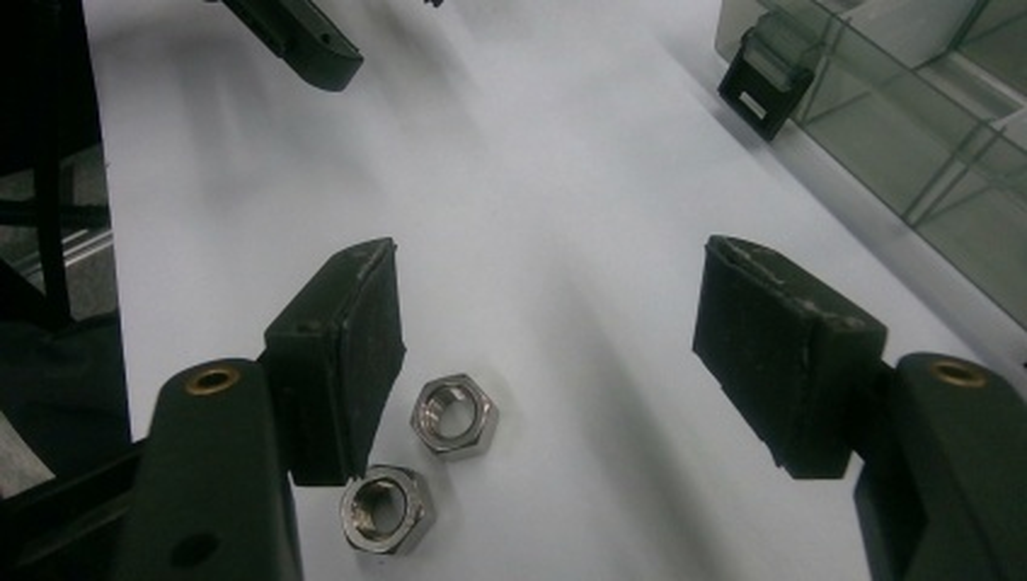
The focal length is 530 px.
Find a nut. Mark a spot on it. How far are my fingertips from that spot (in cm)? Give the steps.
Where the fingertips would meet: at (554, 321), depth ~ 11.2 cm
Nut: at (451, 390), depth ~ 14.6 cm
Ahead = object depth - fingertip depth = 14.6 - 11.2 = 3.4 cm
Right of the fingertips ~ -2.6 cm
Down from the fingertips ~ 2.1 cm
Total distance = sqrt(ahead**2 + right**2 + down**2) = sqrt(3.4**2 + (-2.6)**2 + 2.1**2) = 4.8 cm
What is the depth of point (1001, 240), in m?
0.130
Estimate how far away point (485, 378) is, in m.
0.157
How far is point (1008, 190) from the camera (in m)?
0.121
